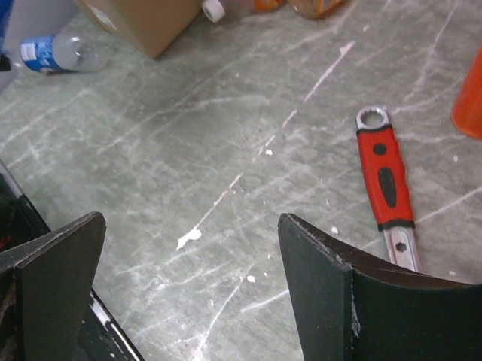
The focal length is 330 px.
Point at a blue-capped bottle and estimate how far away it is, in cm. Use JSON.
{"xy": [59, 53], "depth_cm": 54.8}
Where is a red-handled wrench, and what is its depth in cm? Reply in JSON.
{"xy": [380, 159], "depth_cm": 31.6}
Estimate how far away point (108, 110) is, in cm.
49.8
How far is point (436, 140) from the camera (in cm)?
31.9
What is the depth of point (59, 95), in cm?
55.4
